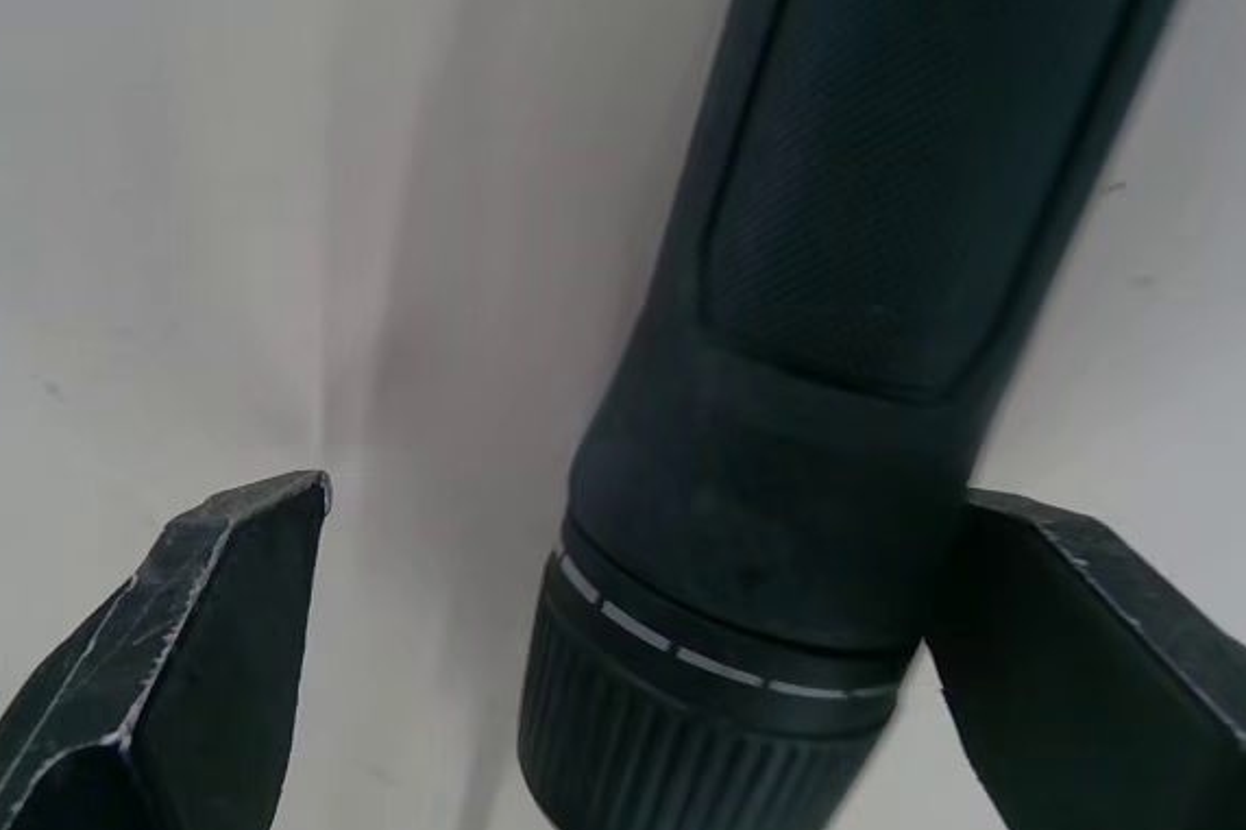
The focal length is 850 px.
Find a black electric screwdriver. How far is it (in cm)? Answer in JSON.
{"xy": [935, 49], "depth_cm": 6.3}
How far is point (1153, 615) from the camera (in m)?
0.067
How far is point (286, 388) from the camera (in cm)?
10.3
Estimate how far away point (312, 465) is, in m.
0.107
